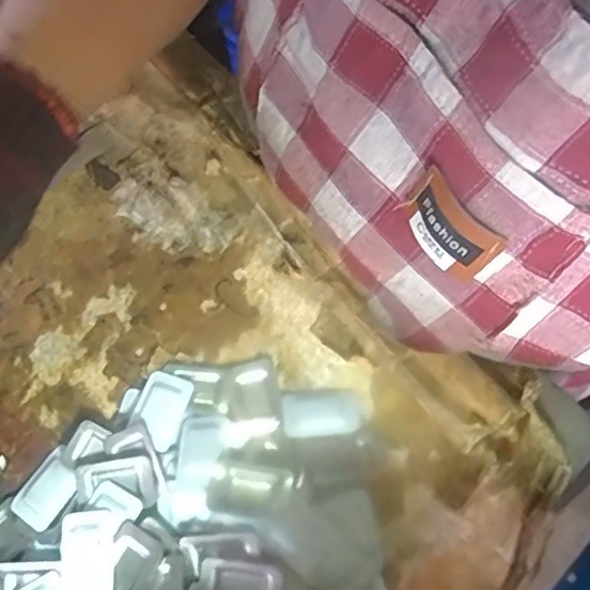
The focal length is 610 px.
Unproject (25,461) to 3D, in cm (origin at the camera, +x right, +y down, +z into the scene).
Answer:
(-14.7, 9.0, 33.3)

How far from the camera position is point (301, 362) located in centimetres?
34.8

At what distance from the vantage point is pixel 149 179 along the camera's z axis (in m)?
0.396

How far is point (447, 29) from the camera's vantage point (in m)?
0.224

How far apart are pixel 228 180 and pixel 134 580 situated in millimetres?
236

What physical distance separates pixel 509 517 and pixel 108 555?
0.200 m

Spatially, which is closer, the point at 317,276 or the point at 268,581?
the point at 268,581

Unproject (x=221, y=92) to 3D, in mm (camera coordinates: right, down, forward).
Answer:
(-46, -128, 388)

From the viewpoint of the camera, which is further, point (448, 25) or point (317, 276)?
point (317, 276)

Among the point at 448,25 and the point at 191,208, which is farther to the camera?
the point at 191,208

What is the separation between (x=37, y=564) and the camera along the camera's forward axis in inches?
12.05

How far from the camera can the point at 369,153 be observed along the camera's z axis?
0.263 m

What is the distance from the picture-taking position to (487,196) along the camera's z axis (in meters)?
0.225

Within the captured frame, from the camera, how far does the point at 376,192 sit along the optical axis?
0.271m

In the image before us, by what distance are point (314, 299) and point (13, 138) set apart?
0.179 m

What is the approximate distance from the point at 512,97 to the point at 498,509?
206 millimetres

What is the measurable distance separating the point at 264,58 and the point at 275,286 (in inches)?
5.11

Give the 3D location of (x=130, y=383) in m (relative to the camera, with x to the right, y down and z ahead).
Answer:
(-0.092, 0.050, 0.345)

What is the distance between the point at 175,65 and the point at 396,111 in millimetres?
193

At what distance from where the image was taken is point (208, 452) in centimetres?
31.5

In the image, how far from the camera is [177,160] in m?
0.400

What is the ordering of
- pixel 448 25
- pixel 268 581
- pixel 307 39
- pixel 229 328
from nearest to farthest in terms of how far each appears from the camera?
1. pixel 448 25
2. pixel 307 39
3. pixel 268 581
4. pixel 229 328

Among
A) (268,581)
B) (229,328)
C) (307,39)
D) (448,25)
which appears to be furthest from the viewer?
(229,328)
